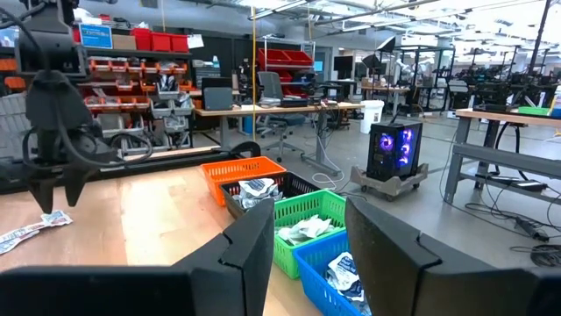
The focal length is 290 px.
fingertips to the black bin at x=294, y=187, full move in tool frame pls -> Right: 15 millimetres, down: 191 millimetres and forward: 406 millimetres
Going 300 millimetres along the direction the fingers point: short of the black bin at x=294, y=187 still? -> Yes
